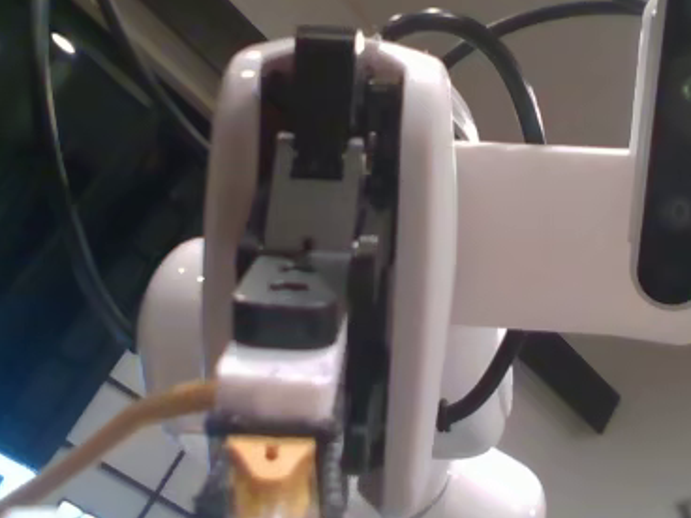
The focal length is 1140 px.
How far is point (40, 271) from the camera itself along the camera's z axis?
9.100 feet

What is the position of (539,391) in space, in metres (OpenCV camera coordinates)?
(0.639, 0.436, 3.747)

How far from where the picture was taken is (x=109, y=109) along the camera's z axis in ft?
9.78

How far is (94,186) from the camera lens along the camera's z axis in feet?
9.86

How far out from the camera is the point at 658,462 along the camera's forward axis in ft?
10.88

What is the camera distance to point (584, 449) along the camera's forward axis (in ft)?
11.55

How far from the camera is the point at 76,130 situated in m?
2.95

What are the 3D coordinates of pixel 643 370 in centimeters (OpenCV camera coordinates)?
(93.4, 35.1, 356.2)

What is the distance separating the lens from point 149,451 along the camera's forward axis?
2.55 meters

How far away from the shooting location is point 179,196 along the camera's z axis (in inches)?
124.10

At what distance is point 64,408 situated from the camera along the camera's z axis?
9.239ft
